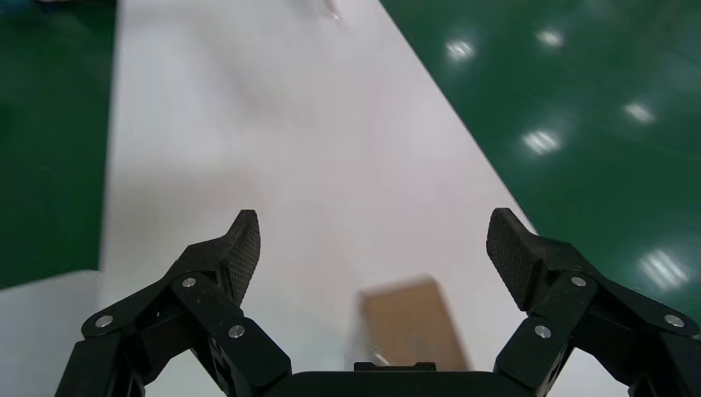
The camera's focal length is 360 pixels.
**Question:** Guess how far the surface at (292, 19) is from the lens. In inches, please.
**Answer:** 30.0in

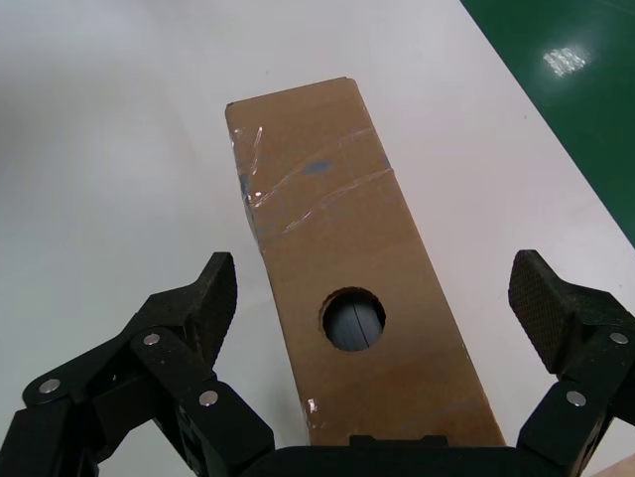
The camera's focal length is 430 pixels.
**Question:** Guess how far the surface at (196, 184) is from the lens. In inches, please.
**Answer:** 17.0in

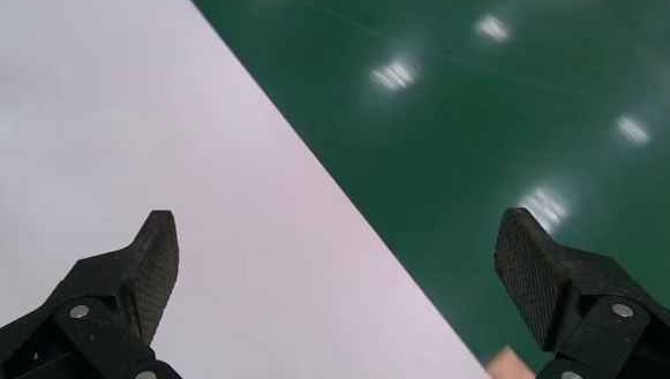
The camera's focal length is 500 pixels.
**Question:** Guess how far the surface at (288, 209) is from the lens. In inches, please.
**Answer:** 24.8in

